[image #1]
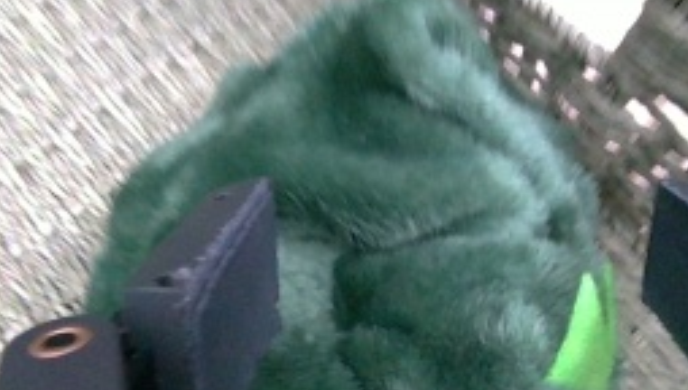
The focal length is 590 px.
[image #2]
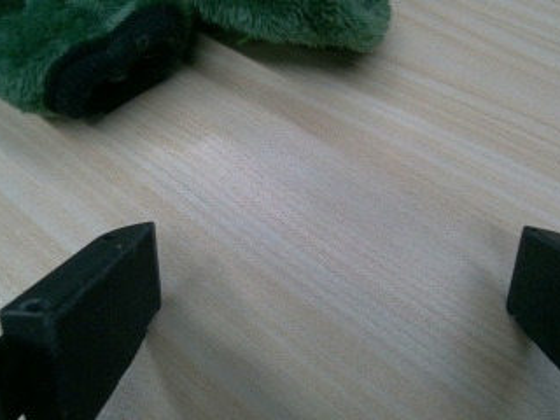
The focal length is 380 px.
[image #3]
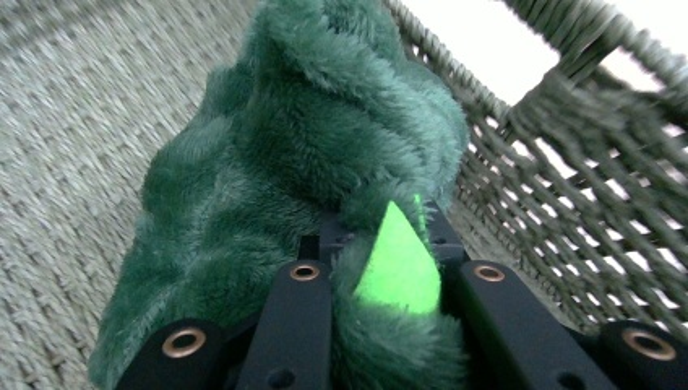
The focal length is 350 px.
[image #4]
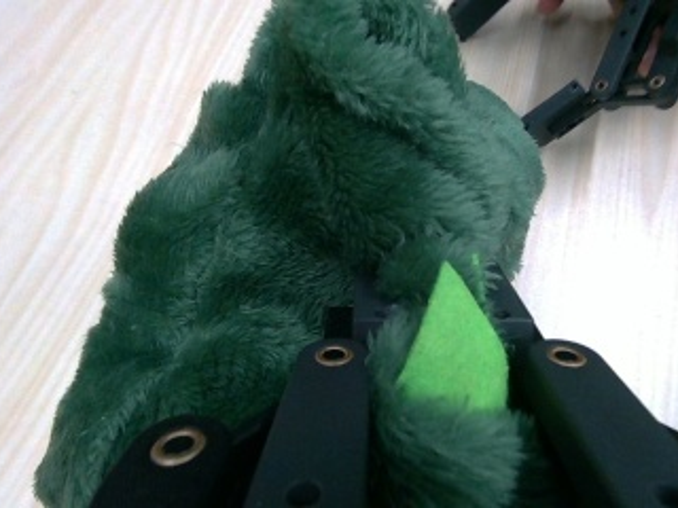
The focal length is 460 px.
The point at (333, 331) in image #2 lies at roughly 3.8 inches from the camera.
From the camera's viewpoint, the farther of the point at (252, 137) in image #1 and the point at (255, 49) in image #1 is the point at (255, 49) in image #1.
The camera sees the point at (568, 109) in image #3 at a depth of 4.1 inches.
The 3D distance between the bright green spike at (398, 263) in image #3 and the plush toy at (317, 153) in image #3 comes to 1.4 inches.
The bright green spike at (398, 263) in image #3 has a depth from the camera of 2.9 inches.
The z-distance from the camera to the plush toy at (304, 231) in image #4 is 3.9 inches.
